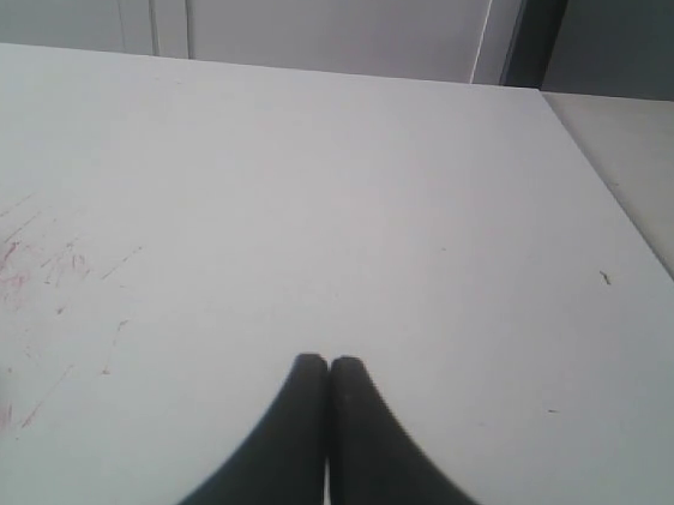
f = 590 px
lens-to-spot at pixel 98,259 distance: 39 centimetres
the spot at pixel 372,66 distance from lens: 96 centimetres
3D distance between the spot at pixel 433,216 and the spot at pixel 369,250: 7 centimetres
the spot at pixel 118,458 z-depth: 28 centimetres
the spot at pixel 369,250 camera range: 42 centimetres
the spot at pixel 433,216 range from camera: 47 centimetres
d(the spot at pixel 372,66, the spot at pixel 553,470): 78 centimetres
